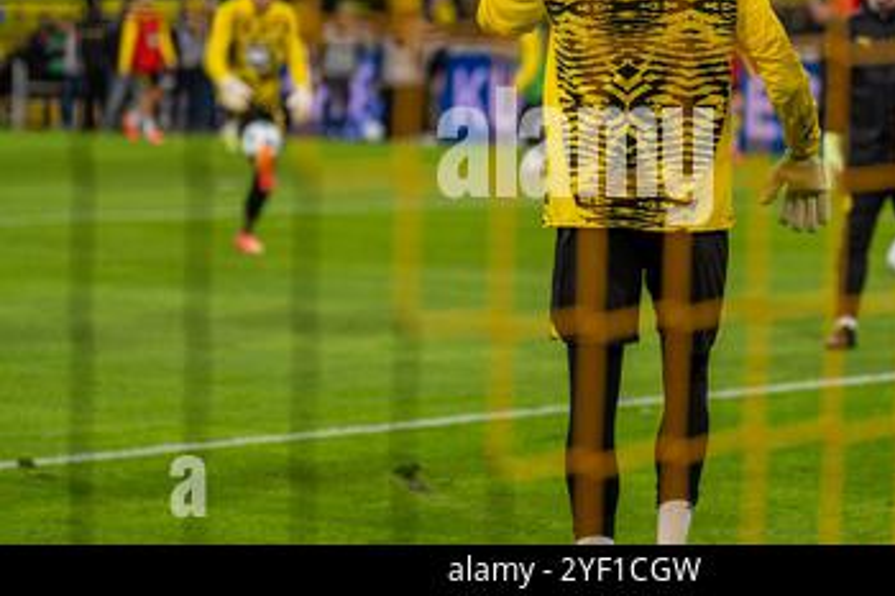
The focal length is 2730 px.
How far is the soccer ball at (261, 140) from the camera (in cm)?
2125.0
